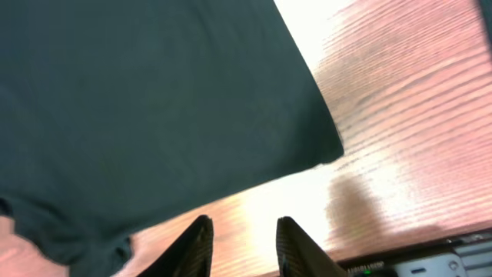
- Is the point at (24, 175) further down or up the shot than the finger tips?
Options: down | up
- up
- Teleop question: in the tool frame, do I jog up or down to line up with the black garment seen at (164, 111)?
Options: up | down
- down
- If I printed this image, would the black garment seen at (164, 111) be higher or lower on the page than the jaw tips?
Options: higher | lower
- higher
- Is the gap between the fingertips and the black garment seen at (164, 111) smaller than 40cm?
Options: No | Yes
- Yes
